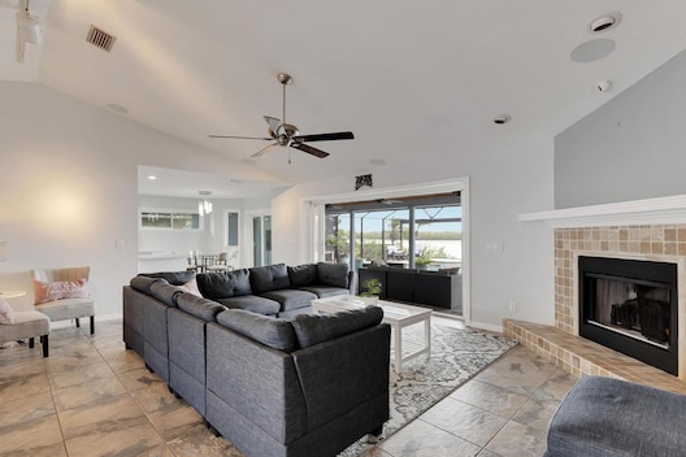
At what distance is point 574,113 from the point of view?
3.84 m

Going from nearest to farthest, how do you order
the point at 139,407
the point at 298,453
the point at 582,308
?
the point at 298,453, the point at 139,407, the point at 582,308

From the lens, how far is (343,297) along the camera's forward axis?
178 inches

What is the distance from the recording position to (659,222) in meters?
3.05

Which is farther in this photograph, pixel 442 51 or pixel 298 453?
pixel 442 51

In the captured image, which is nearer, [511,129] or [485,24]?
[485,24]

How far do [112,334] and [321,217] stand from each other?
4.49m

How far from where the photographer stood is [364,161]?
5.82 m

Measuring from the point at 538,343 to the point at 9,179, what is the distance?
6864 millimetres

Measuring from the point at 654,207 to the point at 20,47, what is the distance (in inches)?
203

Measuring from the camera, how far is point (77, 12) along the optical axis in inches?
129

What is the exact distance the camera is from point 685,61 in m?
2.91

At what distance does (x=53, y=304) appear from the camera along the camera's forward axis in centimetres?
415

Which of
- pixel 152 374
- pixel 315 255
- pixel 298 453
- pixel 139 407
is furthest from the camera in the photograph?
pixel 315 255

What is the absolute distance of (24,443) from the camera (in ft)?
7.03

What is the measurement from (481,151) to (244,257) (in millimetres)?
7744

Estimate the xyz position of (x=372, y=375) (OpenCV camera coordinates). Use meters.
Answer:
(0.17, 0.91, 2.21)

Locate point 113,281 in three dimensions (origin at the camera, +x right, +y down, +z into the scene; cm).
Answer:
(-359, 82, 529)

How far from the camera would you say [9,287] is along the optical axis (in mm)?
4451

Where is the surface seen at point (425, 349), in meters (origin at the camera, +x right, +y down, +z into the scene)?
(0.84, 1.26, 3.72)

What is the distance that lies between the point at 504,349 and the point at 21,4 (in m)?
5.40

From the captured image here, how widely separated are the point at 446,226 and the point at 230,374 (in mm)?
5053
